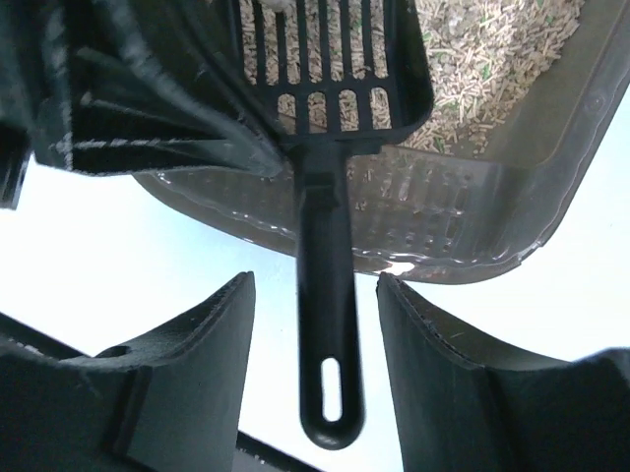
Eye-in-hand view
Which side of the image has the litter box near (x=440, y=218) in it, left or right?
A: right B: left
A: right
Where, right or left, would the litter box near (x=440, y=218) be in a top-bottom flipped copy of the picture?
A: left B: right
B: right
